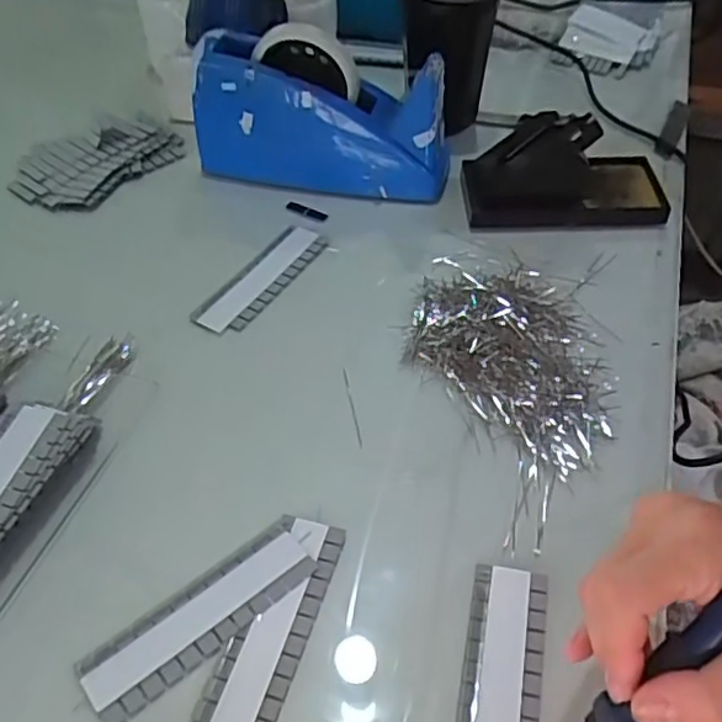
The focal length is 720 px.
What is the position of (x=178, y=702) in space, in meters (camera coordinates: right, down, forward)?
(-0.089, 0.167, 0.350)

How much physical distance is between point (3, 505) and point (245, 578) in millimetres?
138

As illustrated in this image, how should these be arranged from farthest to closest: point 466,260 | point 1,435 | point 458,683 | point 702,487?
point 702,487 > point 466,260 > point 1,435 > point 458,683

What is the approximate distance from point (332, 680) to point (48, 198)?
0.46 meters

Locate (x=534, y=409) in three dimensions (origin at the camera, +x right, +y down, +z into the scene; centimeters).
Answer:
(11.1, 3.1, 46.1)

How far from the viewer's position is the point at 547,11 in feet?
2.83

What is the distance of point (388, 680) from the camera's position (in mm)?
358

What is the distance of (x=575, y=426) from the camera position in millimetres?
456

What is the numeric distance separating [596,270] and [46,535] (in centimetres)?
42.6

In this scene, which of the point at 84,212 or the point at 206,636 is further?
the point at 84,212

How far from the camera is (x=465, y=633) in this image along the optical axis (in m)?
0.37

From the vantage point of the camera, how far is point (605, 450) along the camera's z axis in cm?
44.6

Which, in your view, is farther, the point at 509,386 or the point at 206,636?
the point at 509,386

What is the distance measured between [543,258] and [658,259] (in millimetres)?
89

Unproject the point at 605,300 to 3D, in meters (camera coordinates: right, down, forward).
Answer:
(0.182, -0.045, 0.532)

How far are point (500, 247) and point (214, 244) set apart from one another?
9.00 inches

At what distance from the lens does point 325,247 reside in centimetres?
57.3

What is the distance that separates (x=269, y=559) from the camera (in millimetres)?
394

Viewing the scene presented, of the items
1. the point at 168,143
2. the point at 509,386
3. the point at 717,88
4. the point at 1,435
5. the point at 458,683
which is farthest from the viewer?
the point at 717,88

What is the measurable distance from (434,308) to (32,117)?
45.8 cm

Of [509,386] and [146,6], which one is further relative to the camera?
[146,6]

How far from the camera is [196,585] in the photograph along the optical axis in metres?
0.39

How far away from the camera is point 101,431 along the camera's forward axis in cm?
45.6
